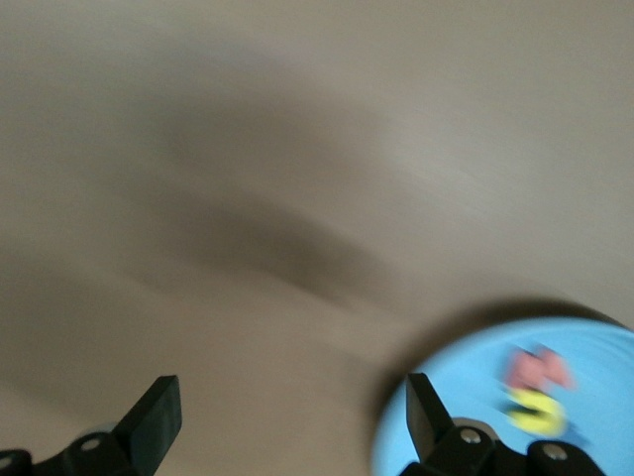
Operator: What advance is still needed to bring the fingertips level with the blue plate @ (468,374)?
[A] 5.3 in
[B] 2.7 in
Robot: B
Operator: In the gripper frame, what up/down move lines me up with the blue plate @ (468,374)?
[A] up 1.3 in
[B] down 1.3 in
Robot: B
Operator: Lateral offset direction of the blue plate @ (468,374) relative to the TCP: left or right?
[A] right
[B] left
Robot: A
